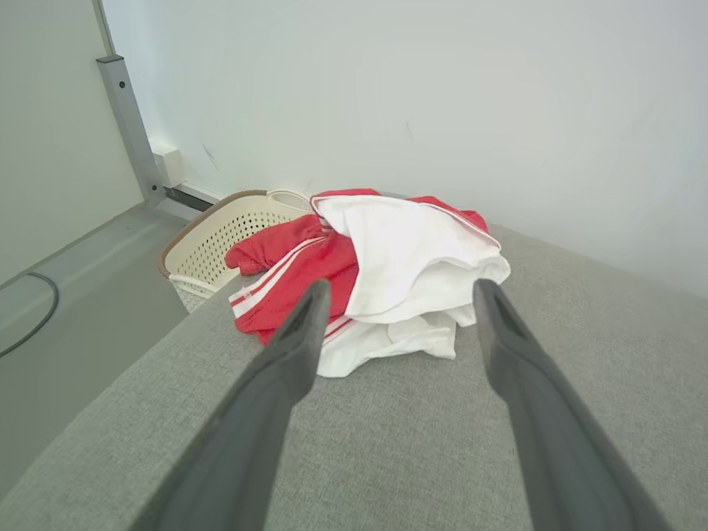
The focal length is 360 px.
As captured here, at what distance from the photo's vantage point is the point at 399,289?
0.830 ft

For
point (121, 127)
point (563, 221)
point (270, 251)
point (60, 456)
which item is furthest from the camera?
point (121, 127)

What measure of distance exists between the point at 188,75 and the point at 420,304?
0.735 m

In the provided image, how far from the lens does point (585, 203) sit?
503 millimetres

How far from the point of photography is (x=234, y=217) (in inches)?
30.97

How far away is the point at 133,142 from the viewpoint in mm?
765

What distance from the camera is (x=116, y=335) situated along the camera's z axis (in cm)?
69.2

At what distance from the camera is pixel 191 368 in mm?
276

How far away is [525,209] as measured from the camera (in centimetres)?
55.3

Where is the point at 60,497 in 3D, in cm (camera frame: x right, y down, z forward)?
(-16.9, 13.4, 21.9)

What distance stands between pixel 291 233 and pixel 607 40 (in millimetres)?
443

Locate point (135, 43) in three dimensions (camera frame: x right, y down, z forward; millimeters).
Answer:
(-449, -456, 758)

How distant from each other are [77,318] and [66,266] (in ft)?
0.421

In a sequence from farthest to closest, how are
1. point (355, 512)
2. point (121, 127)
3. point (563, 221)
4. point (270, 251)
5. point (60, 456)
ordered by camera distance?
point (121, 127) > point (563, 221) > point (270, 251) > point (60, 456) > point (355, 512)

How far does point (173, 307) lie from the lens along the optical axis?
29.52 inches

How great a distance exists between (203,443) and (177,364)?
243 mm

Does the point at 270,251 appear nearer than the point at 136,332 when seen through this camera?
Yes

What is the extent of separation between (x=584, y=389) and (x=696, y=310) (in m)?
0.209

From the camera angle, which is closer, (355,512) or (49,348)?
(355,512)

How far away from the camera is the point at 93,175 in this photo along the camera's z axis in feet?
2.368

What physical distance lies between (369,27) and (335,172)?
0.252m

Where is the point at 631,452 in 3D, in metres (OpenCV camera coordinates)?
(0.183, 0.125, 0.218)

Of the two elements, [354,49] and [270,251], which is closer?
[270,251]
